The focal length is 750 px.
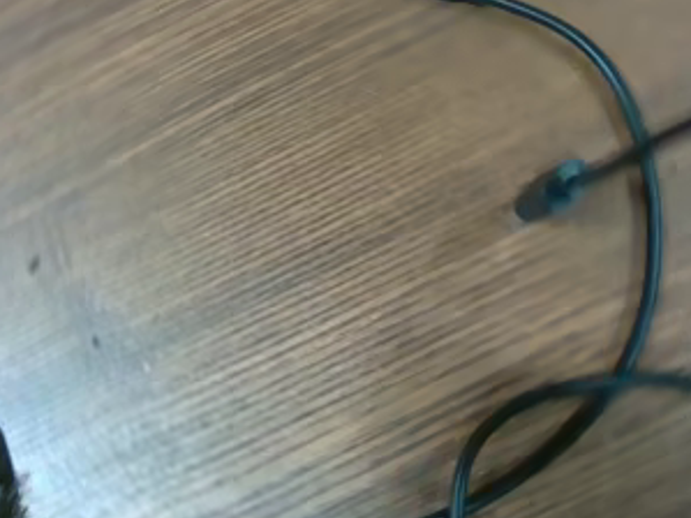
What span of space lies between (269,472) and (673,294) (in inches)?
4.26

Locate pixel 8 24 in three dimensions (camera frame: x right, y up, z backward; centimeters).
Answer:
(-10.3, 7.2, -22.8)

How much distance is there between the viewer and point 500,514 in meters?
0.177

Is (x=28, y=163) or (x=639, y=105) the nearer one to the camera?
(x=639, y=105)

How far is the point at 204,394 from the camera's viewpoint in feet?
0.638

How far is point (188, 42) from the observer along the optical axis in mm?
217

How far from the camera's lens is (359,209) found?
0.198 metres

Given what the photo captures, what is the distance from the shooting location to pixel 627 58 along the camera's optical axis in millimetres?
195

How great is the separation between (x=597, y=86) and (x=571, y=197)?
0.105 feet

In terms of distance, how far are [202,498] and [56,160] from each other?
10.2 centimetres

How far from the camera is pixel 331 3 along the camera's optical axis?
8.38 inches

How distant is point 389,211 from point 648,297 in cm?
6.8

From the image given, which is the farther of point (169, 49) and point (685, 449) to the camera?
point (169, 49)

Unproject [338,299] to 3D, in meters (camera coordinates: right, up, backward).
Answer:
(-0.002, -0.010, -0.194)

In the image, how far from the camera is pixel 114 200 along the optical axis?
0.210 m

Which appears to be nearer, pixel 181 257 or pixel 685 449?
pixel 685 449

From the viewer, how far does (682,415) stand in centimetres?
17.5

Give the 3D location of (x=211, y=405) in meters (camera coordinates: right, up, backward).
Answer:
(-0.033, -0.037, -0.194)

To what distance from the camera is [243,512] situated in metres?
0.187

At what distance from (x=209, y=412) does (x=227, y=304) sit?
1.09 inches

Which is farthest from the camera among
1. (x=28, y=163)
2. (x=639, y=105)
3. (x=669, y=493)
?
(x=28, y=163)

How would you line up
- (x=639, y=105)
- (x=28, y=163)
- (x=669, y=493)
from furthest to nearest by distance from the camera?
1. (x=28, y=163)
2. (x=639, y=105)
3. (x=669, y=493)

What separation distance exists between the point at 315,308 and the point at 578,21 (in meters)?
0.106
